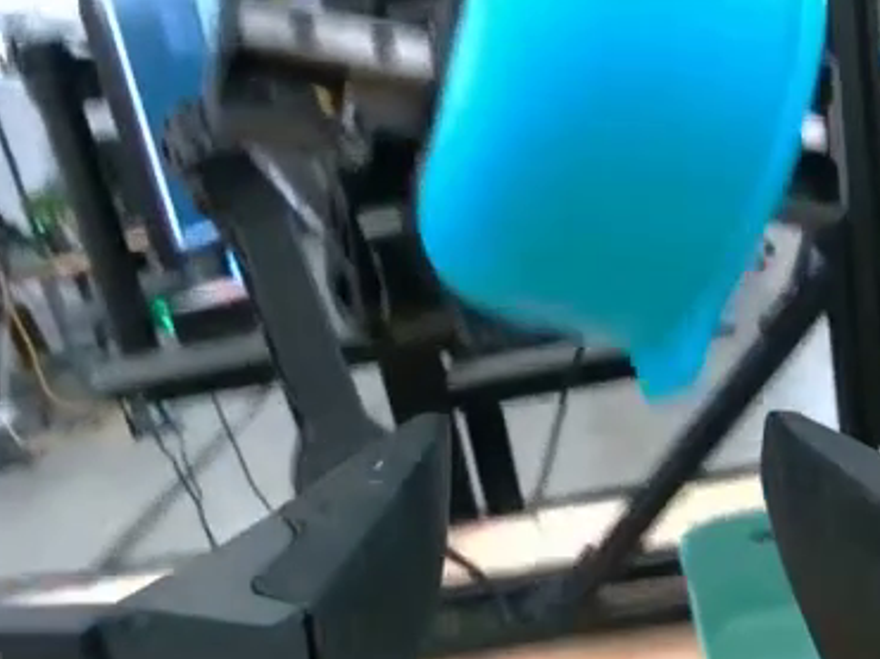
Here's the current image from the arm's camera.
Input: Tell the distance of the fingers tips to the light blue cup @ (x=633, y=70).
(A) 5.3 cm (B) 11.2 cm
Output: A
